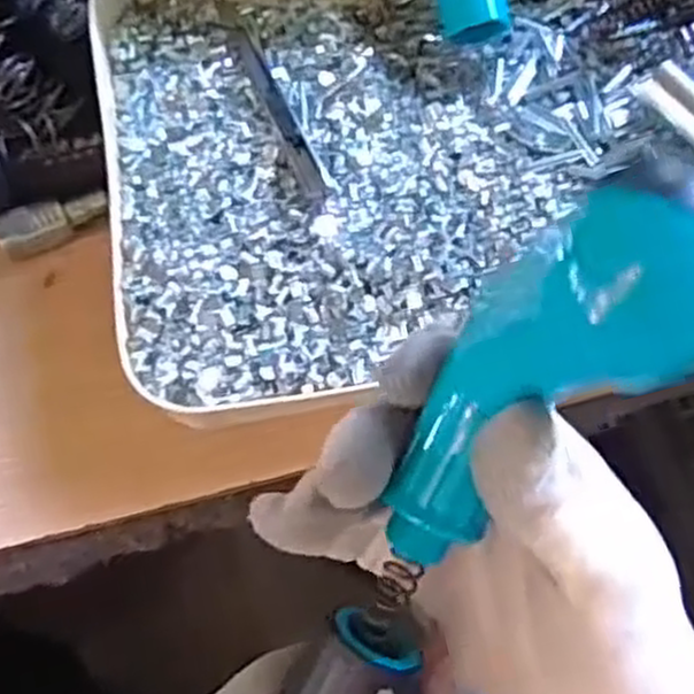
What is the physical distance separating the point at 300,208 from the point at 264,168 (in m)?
0.028

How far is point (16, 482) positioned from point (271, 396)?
11.9 centimetres

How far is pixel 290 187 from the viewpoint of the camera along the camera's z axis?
375mm

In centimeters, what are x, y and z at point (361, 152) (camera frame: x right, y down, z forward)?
(0.7, -8.6, 38.7)

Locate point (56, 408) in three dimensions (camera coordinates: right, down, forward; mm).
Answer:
(-127, 27, 397)

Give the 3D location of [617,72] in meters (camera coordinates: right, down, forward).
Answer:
(0.132, -0.133, 0.417)

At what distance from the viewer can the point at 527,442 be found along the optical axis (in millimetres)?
213

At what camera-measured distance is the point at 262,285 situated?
0.355 m

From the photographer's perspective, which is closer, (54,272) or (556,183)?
(556,183)

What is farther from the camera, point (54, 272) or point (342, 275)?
point (54, 272)

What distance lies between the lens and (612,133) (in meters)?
0.398

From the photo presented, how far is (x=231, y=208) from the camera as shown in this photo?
0.371 meters

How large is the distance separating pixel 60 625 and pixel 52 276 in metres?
0.451

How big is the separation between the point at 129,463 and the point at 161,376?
5.8 cm

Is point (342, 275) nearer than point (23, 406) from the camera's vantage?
Yes

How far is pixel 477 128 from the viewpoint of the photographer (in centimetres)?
40.2

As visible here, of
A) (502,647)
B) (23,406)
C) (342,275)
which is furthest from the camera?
(23,406)

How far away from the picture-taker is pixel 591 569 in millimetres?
222

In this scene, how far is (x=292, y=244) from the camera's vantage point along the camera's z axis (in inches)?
14.26

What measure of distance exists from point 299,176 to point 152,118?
0.249ft

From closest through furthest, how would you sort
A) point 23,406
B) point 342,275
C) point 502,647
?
point 502,647, point 342,275, point 23,406

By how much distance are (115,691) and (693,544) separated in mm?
522

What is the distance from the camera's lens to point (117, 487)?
37.5 cm
